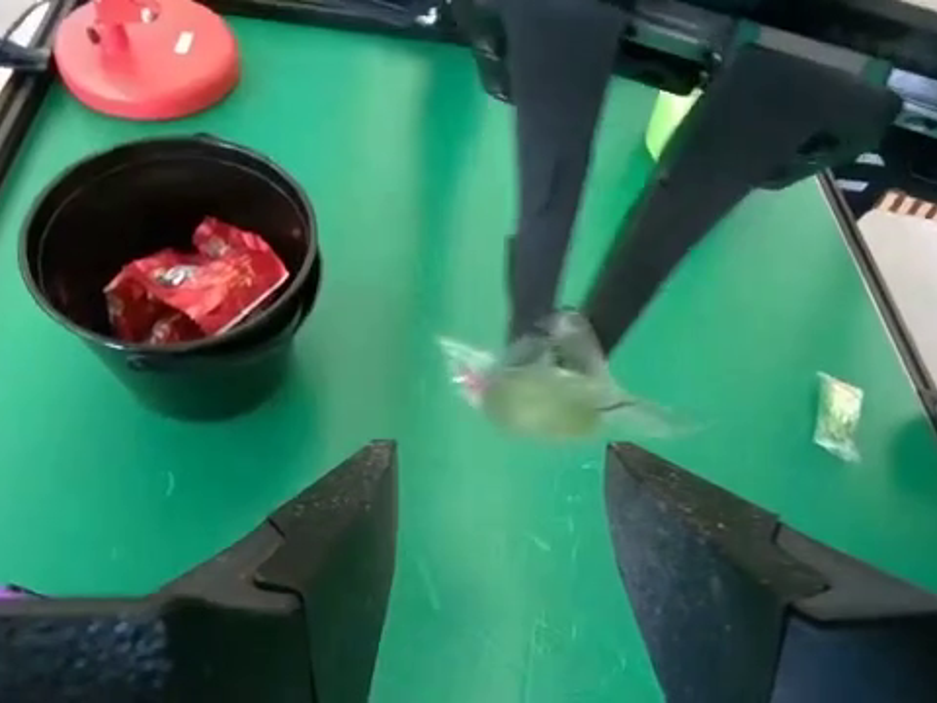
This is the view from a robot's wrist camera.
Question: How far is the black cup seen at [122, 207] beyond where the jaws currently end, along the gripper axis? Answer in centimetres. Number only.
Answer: 28.5

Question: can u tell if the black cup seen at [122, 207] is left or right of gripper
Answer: left

